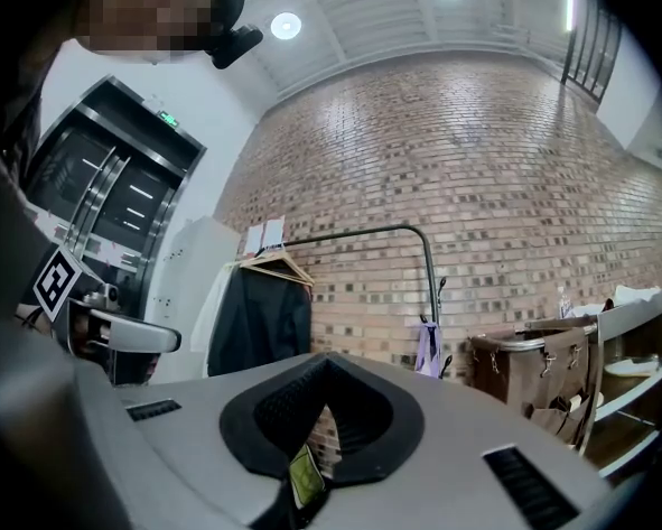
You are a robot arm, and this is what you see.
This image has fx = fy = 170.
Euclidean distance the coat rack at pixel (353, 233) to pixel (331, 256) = 0.299m
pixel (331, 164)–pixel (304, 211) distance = 0.512m
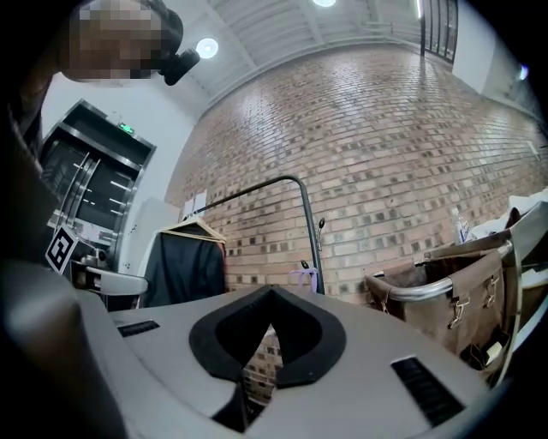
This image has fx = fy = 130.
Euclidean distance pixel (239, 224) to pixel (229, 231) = 0.108m
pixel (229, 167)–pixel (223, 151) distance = 0.389m
